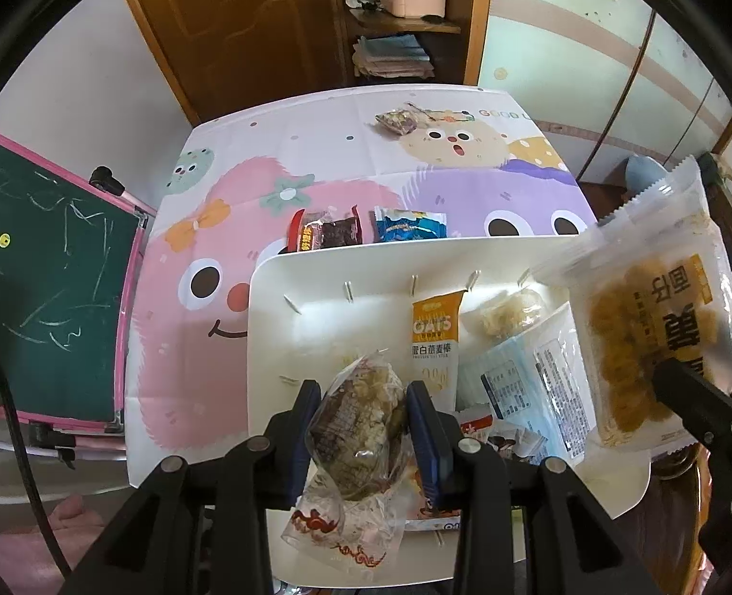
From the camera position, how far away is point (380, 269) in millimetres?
245

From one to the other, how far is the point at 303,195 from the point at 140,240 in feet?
1.588

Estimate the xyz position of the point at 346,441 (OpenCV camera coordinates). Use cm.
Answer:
(-0.7, 4.8, 9.1)

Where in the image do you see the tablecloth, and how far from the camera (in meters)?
(313, 149), 0.389 meters

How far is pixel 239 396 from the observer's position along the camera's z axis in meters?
0.261

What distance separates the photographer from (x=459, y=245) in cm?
21.8

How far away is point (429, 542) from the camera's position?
174 mm

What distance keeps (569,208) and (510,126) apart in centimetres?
18.8

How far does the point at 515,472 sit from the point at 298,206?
1.138ft

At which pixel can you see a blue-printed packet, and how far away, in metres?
(528,374), 0.202 metres

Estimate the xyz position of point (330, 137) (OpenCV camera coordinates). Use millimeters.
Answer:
(-52, -244, 399)

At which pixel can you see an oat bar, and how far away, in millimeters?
(435, 336), 232 millimeters

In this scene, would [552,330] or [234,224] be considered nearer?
[552,330]

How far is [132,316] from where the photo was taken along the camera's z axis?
12.08 inches

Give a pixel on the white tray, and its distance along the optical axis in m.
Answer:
[275, 336], 0.237 m

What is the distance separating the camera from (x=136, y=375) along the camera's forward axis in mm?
274

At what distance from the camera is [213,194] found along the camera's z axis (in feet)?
1.223

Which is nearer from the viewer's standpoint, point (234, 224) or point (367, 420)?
point (367, 420)

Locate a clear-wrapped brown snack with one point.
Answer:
(361,417)

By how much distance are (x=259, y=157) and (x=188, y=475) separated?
443 millimetres

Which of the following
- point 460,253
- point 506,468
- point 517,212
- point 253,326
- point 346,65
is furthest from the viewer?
point 346,65

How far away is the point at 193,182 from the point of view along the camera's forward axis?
0.391 m
